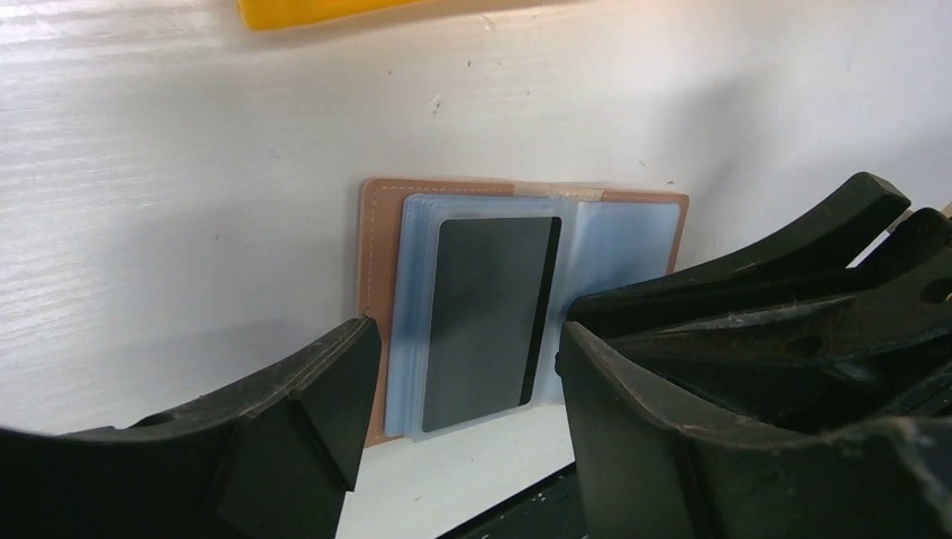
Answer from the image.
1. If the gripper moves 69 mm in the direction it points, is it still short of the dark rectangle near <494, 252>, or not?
No
